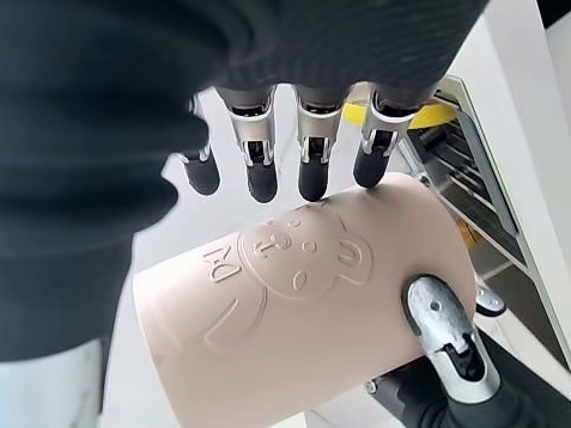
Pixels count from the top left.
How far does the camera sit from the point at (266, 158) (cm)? 15.6
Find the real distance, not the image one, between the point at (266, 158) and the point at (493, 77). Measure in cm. 26.7
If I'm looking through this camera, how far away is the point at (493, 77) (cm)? 33.1
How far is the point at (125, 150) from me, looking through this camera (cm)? 5.3
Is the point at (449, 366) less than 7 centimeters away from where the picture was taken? no
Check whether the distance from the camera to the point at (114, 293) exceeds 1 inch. yes
